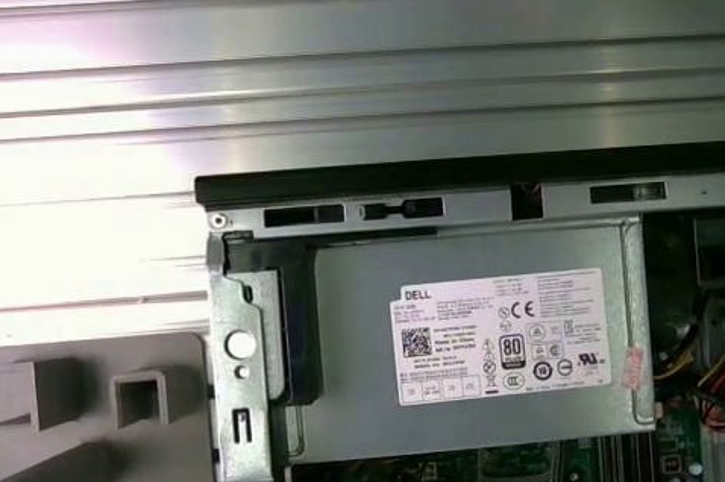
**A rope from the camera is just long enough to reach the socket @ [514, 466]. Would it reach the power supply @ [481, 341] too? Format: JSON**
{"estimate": "yes"}

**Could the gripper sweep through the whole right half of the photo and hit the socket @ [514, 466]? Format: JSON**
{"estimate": "yes"}

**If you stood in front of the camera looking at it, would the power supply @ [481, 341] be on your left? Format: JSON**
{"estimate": "yes"}

